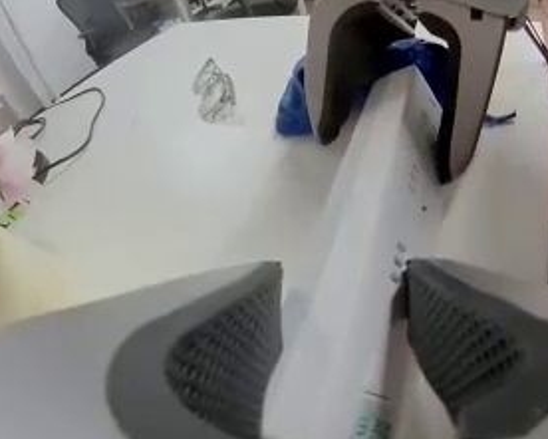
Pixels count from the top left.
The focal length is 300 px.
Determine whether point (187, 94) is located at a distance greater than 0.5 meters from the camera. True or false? False
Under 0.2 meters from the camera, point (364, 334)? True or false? True
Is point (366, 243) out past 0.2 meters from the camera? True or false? False
